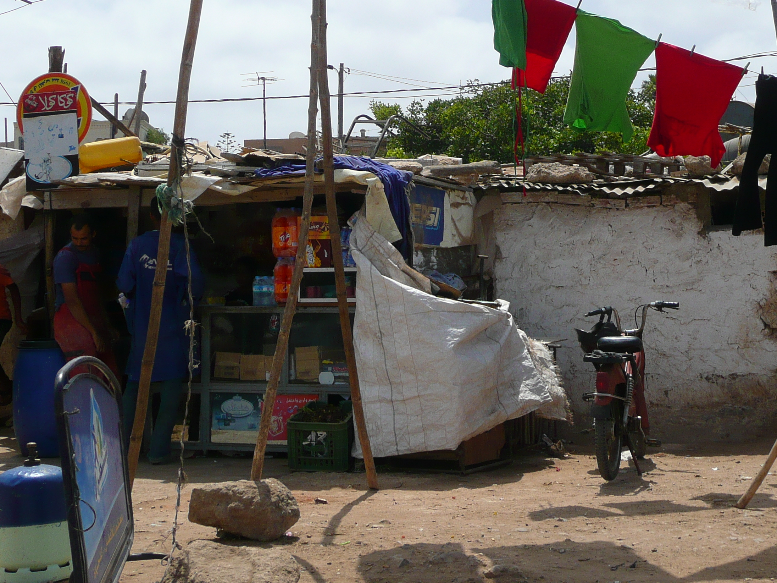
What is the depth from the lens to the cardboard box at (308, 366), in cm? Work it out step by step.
Opposite edges: (308, 346), (308, 381)
Real size across the line of sight ≈ 29.3 cm
Size in pixels = 381 - 346 = 35 px
Focal length ≈ 890 px
Distance = focal length · real size / size in pixels = 890 · 29.3 / 35 = 745.1 cm
